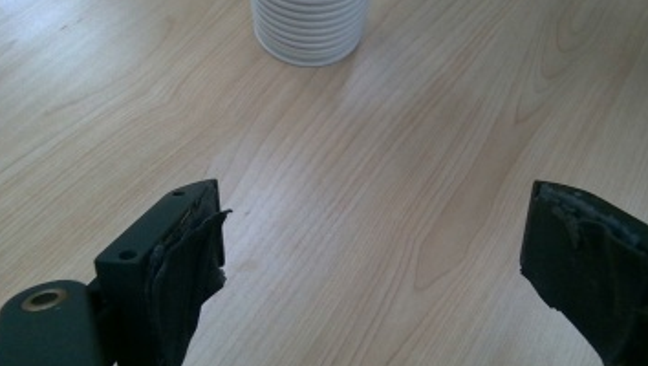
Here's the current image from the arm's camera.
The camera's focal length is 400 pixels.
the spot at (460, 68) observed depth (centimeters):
26.3
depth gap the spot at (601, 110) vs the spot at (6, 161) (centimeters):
3.8
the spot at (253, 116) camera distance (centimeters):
23.7
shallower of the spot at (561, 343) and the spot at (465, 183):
spot at (561, 343)
